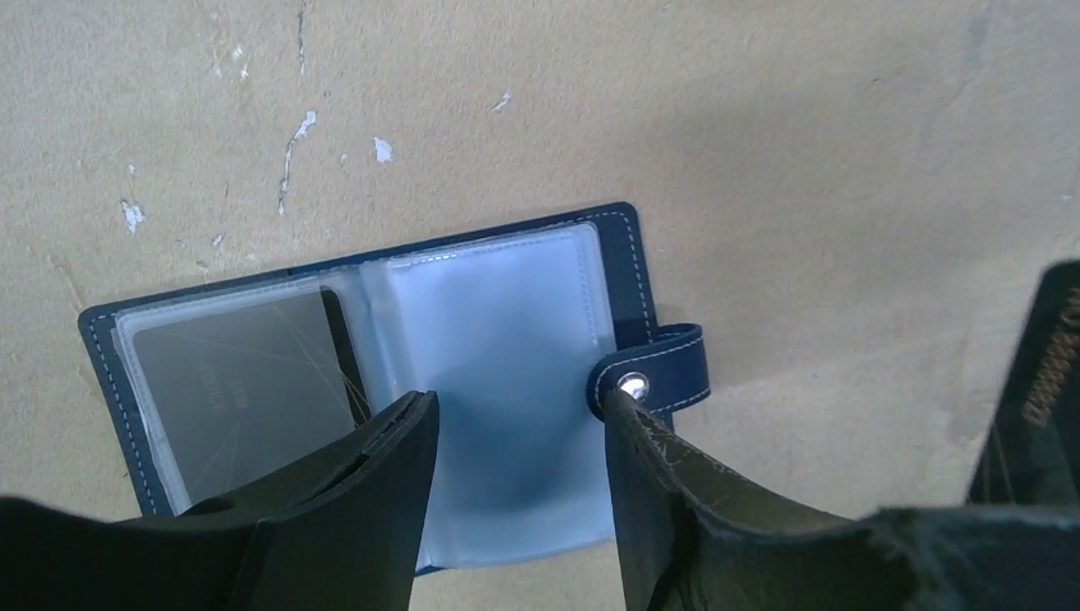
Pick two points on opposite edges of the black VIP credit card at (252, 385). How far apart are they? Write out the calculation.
Actual span: about 5.8 cm
Edges: (160, 419), (351, 349)
Span in the image = sqrt((351 - 160)^2 + (419 - 349)^2) = 203 px
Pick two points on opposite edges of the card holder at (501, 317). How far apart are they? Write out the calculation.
Actual span: about 17.2 cm
Edges: (130, 469), (703, 355)
Span in the image = sqrt((703 - 130)^2 + (469 - 355)^2) = 584 px
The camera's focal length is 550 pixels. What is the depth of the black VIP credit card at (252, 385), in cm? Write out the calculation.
Distance = focal length * actual span / span in the image = 550 * 5.8 / 203 = 15.7 cm
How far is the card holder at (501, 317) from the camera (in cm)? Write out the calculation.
Distance = focal length * actual span / span in the image = 550 * 17.2 / 584 = 16.2 cm
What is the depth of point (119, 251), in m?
0.151
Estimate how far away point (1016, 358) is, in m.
0.191
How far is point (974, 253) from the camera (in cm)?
18.3
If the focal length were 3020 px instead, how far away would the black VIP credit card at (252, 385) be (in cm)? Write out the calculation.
Distance = focal length * actual span / span in the image = 3020 * 5.8 / 203 = 86.3 cm
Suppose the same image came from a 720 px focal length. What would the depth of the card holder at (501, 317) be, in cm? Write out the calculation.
Distance = focal length * actual span / span in the image = 720 * 17.2 / 584 = 21.2 cm
